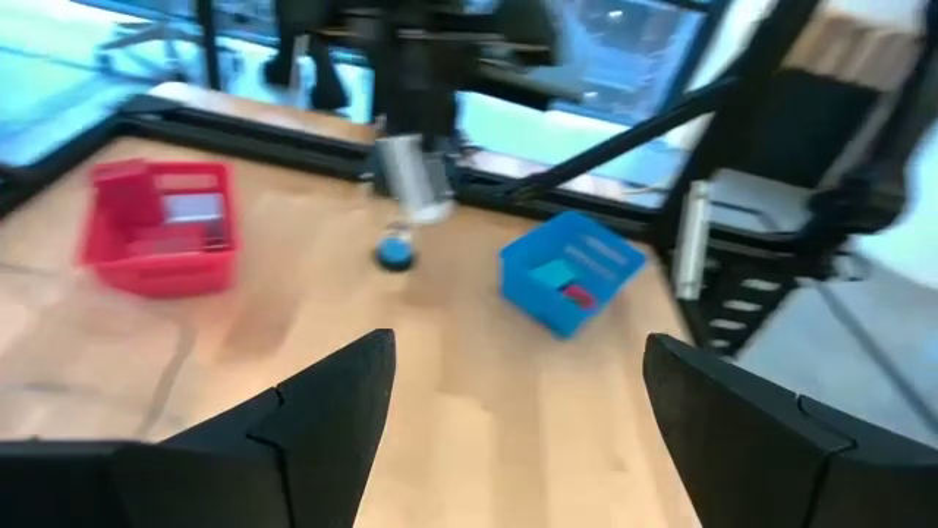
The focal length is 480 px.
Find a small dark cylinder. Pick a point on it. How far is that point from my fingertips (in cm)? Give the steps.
Where the fingertips would meet: pixel (517, 352), depth ≈ 11.0 cm
Small dark cylinder: pixel (393, 253), depth ≈ 51.4 cm
Ahead = object depth − fingertip depth = 51.4 − 11.0 = 40.4 cm
Right of the fingertips ≈ -9.7 cm
Down from the fingertips ≈ -3.6 cm
Total distance = √(ahead² + right² + down²) = √(40.4² + (-9.7)² + (-3.6)²) = 41.7 cm
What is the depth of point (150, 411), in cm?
34.3
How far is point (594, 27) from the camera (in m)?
3.182
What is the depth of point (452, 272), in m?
0.537
